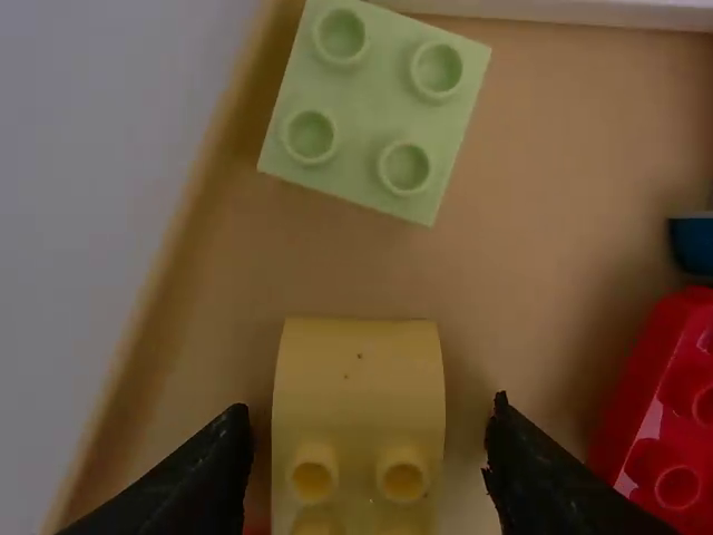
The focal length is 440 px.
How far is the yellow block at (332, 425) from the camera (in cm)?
7.9
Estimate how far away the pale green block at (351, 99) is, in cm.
7.4
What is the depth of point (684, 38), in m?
0.091
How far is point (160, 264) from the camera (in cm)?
9.3
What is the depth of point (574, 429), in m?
0.101
